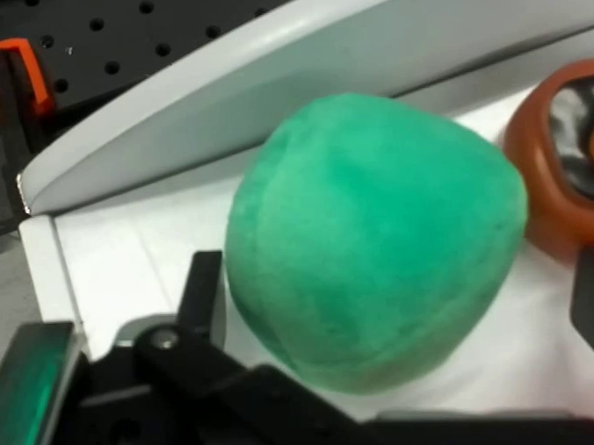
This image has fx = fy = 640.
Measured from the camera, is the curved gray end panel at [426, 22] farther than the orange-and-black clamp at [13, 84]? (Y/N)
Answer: N
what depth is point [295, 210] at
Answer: 12.8 centimeters
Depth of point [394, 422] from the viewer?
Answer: 9.9 centimeters
